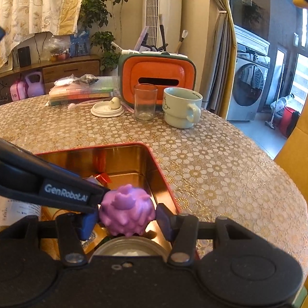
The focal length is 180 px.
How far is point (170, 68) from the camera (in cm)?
37.9
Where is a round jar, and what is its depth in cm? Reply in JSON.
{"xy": [129, 250], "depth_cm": 15.1}
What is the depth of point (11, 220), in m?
0.132
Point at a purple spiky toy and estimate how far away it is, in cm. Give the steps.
Position in the image: (127, 212)
Edges: (100, 220), (153, 203)
Size in pixels = sqrt((153 - 100)^2 + (220 - 203)^2) = 56 px
Actual size ≈ 4.2 cm
Depth = focal length * actual size / size in pixels = 180 * 4.2 / 56 = 13.5 cm
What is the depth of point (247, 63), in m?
1.237
